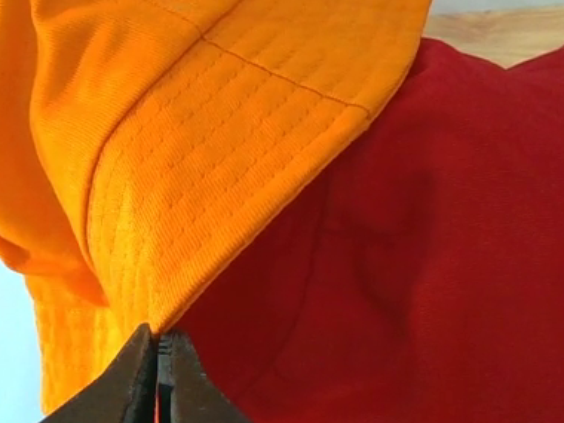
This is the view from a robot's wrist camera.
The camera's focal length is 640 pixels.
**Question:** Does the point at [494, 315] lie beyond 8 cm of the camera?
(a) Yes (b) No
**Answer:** (a) Yes

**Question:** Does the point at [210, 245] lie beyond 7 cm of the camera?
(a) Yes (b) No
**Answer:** (a) Yes

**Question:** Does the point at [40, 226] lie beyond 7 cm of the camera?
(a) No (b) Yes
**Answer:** (b) Yes

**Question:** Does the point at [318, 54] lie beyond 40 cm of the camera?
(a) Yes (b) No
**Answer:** (b) No

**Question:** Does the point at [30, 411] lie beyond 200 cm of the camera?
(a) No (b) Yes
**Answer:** (a) No

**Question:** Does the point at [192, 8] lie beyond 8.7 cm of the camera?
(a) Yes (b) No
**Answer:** (a) Yes

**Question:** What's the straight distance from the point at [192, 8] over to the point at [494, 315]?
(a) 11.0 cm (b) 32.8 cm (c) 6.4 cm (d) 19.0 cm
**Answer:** (a) 11.0 cm

